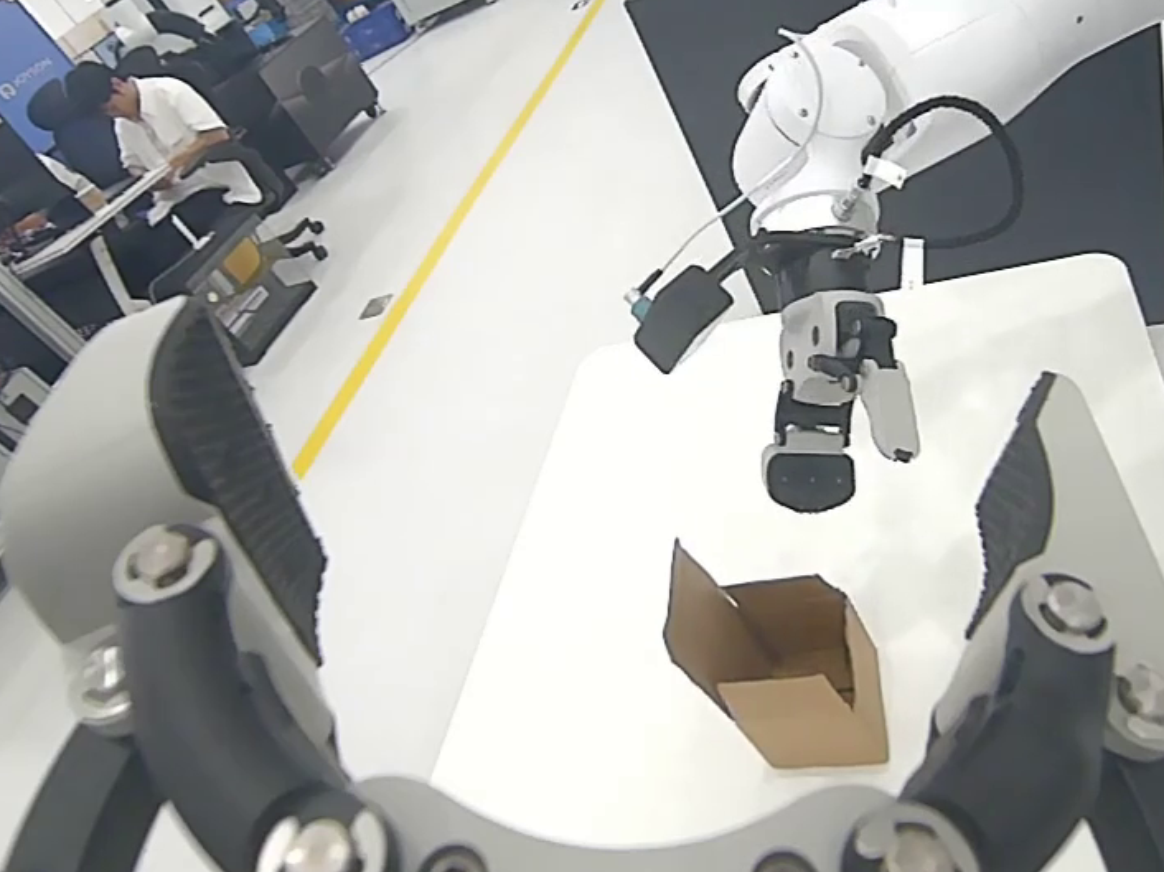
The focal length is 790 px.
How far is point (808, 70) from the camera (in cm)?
50.0
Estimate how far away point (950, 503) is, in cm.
63.2
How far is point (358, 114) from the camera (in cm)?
486.5
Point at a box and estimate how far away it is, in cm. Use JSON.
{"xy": [816, 651], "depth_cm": 57.6}
